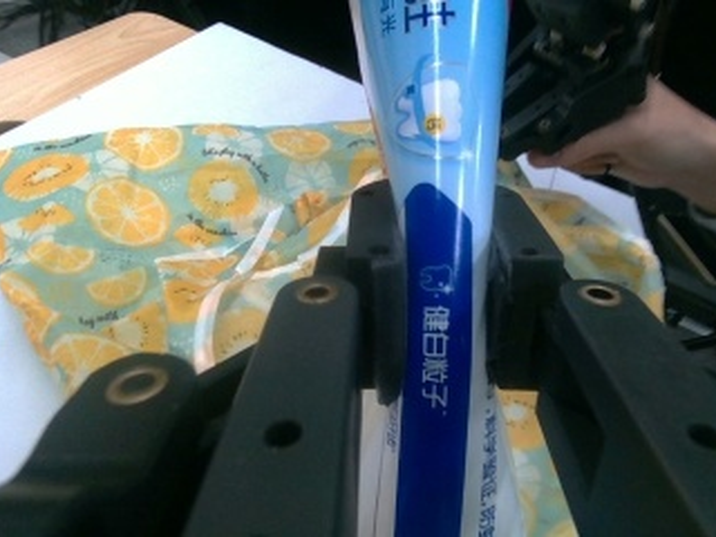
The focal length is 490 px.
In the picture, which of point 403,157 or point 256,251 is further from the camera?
point 256,251

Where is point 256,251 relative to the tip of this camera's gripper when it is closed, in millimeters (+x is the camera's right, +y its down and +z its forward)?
(-79, -6, 216)

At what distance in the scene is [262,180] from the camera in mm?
355

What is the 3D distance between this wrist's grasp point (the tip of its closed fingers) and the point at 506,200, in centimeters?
2.3

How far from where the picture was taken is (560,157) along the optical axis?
27.1 centimetres

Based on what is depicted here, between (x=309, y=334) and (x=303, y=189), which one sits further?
(x=303, y=189)

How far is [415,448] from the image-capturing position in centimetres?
9.2

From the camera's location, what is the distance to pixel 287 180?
363mm

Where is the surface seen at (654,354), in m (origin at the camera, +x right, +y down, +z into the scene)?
(0.040, 0.012, 0.062)

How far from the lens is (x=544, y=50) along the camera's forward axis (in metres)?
0.244

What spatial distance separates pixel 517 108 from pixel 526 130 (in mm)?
16

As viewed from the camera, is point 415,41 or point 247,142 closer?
point 415,41

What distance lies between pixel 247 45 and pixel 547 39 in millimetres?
373

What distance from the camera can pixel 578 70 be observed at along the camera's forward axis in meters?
0.233

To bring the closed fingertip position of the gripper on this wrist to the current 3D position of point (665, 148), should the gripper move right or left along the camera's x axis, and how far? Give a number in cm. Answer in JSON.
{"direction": "right", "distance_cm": 16.4}

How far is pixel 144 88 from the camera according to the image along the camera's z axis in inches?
17.19

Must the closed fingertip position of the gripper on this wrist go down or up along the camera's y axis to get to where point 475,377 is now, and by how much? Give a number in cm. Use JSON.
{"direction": "down", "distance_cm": 2.5}

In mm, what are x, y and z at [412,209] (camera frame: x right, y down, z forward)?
(11, -11, 93)

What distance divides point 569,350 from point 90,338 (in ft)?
0.856

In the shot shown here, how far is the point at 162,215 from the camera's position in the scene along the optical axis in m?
0.322

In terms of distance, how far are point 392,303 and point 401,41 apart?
49 millimetres

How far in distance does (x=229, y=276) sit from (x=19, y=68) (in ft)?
0.998

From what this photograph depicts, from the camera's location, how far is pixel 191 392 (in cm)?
6.4

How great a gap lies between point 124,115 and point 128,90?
0.118 feet

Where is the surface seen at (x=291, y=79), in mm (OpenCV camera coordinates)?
(-66, -191, 497)
